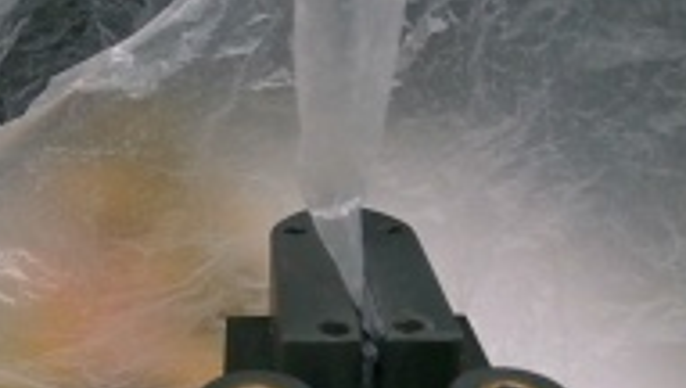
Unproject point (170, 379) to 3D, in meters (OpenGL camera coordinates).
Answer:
(-0.029, -0.031, -0.130)

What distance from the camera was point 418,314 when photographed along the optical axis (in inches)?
3.37

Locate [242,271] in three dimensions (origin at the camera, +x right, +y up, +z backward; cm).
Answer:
(-1.6, -1.2, -12.3)

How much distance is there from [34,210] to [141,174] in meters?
0.016

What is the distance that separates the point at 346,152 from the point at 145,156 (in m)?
0.029

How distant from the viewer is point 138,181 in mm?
108

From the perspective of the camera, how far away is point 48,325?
0.384 feet

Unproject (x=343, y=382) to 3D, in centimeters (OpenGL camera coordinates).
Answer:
(0.0, -1.9, -7.9)

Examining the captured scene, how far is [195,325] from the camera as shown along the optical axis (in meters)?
0.125

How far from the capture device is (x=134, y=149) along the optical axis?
0.105m

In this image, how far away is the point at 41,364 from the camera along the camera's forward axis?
0.399 feet

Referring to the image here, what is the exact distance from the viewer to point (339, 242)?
0.320 ft

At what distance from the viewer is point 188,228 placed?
11.6 centimetres

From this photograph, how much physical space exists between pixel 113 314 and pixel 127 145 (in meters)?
0.031

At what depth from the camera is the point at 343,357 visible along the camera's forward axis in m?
0.079
